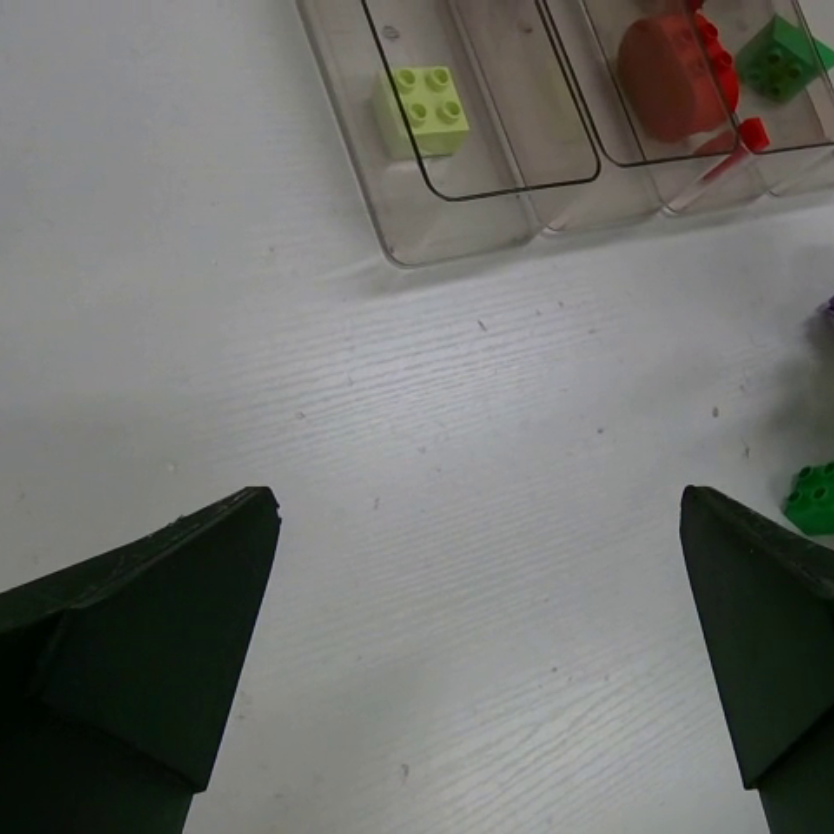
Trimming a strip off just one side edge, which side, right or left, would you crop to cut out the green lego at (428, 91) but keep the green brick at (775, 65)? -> left
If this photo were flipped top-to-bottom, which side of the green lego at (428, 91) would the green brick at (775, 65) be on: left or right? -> right
